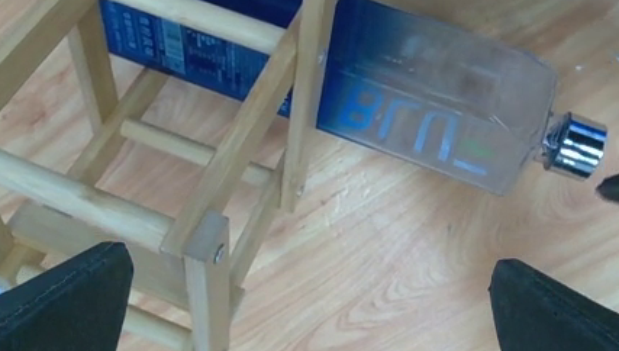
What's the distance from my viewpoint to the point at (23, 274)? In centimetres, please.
About 31.3 centimeters.
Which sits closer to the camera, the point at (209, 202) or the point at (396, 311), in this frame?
The point at (209, 202).
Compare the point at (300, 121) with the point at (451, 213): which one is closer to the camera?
The point at (300, 121).
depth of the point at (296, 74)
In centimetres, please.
About 27.6 centimeters.
